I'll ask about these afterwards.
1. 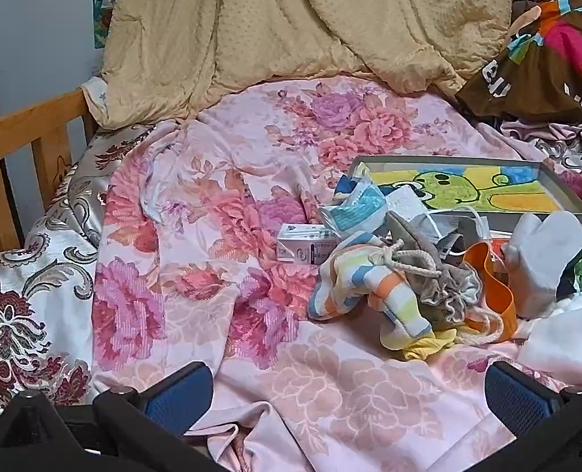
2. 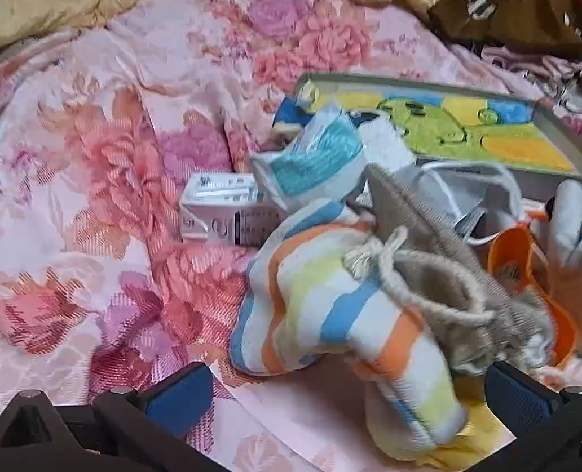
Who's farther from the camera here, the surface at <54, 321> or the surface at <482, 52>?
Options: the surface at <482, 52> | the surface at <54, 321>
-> the surface at <482, 52>
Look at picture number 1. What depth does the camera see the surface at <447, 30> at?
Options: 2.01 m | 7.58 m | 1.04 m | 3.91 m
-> 1.04 m
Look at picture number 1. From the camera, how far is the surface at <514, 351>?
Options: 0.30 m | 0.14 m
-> 0.30 m
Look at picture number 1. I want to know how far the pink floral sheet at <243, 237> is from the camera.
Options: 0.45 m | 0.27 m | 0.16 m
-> 0.45 m
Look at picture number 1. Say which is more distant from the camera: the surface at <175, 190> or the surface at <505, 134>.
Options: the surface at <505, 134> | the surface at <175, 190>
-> the surface at <505, 134>
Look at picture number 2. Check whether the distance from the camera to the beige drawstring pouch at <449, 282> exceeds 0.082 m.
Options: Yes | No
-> Yes
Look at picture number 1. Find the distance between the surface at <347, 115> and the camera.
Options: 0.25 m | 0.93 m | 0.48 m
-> 0.93 m
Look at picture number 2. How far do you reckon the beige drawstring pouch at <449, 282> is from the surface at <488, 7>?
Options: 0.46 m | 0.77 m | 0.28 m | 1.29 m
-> 0.77 m
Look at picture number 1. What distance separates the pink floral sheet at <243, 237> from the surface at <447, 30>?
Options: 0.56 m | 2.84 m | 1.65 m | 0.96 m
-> 0.96 m
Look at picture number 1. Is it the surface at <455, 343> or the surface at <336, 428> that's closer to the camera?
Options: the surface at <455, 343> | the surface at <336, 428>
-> the surface at <336, 428>
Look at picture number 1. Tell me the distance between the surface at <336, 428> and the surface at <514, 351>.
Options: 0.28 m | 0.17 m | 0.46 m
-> 0.17 m
